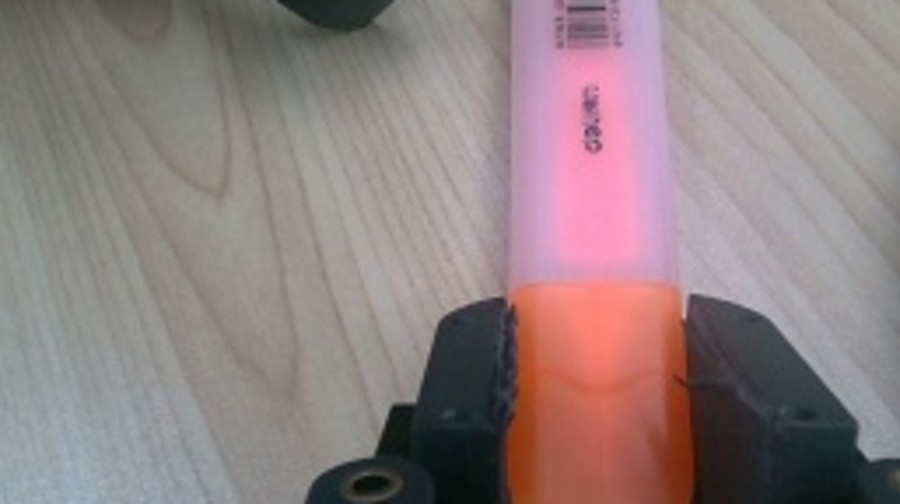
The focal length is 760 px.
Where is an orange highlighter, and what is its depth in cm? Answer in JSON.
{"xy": [600, 428], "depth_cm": 8.9}
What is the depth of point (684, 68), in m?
0.137
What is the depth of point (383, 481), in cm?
7.2
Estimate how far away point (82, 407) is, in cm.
11.6
